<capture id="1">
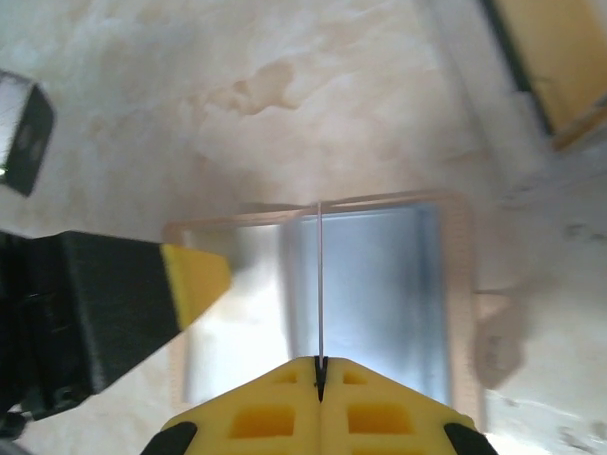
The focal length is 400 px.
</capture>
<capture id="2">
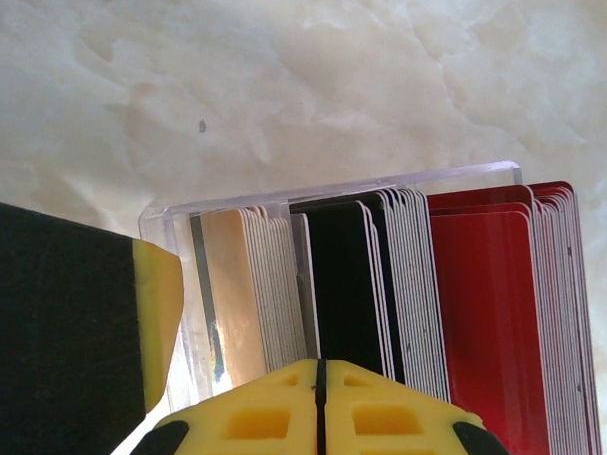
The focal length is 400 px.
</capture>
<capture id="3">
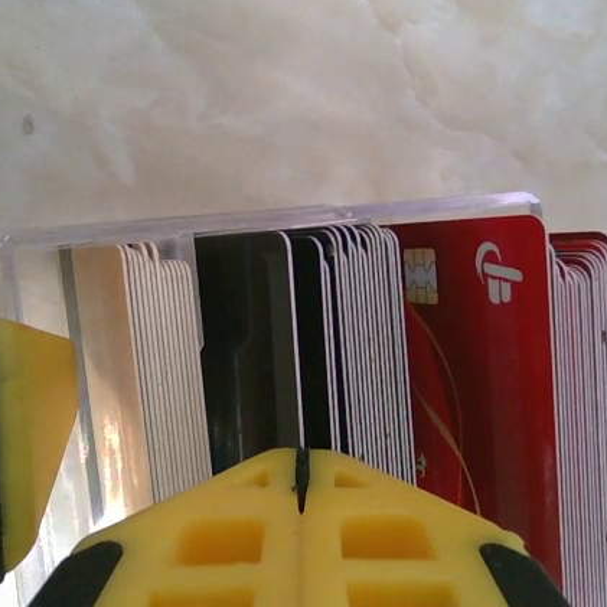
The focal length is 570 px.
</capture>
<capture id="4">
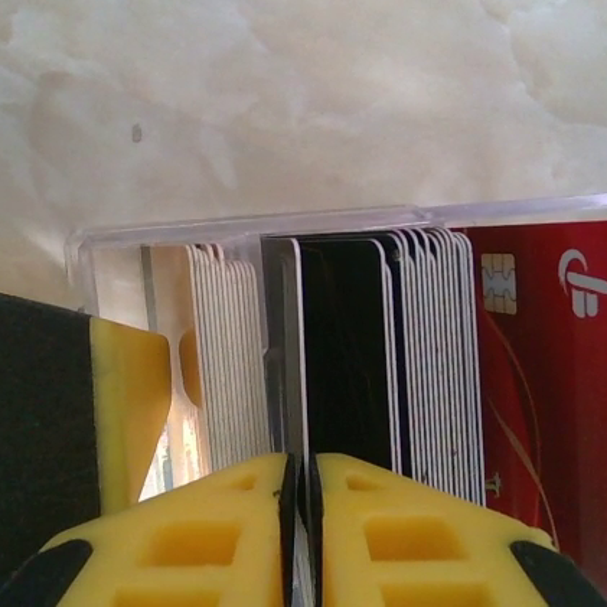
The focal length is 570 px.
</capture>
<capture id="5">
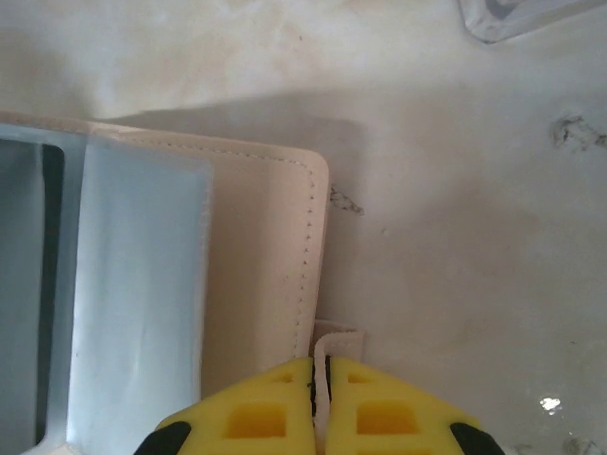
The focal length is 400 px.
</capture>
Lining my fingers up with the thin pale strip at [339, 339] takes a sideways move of 0.4 cm to the right.
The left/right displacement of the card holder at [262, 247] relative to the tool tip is 1.5 cm to the left.
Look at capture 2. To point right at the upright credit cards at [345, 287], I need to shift 0.6 cm to the right and 1.5 cm up.
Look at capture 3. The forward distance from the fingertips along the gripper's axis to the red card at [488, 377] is 0.7 cm.
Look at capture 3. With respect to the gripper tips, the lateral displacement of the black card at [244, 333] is 1.0 cm to the left.
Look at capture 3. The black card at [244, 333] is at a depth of 9.8 cm.
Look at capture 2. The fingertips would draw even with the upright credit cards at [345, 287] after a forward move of 1.6 cm.
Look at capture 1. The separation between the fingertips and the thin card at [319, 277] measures 9.3 cm.
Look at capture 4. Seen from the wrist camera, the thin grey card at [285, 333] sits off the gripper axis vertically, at 1.9 cm up.
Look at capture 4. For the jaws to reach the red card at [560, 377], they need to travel 4.2 cm to the right, 1.6 cm up and 0.6 cm forward.
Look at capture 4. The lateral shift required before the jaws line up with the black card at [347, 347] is 0.7 cm to the right.
